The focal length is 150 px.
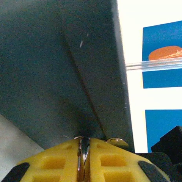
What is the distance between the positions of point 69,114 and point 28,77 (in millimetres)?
29

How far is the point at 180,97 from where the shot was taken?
0.734 metres

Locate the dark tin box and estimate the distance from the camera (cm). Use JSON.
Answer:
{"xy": [35, 75], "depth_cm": 6.0}

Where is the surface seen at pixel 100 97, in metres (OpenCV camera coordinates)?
(0.004, 0.003, 0.063)

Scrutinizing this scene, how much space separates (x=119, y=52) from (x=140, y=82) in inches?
31.62

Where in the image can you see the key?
[81, 152]

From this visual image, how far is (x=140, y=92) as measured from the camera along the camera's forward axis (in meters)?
0.791

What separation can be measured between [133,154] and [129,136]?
17 millimetres

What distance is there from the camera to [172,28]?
0.580 meters

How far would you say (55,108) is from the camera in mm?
76

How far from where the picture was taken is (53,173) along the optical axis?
0.058 m

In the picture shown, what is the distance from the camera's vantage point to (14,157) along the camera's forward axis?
106 mm

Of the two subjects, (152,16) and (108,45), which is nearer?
(108,45)

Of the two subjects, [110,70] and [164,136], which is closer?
[110,70]

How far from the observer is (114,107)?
2.66 inches

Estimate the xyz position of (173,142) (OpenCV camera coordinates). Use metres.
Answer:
(0.066, 0.041, 0.124)

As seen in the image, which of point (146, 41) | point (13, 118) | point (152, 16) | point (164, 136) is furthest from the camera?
point (146, 41)

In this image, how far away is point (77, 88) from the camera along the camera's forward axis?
0.062 meters
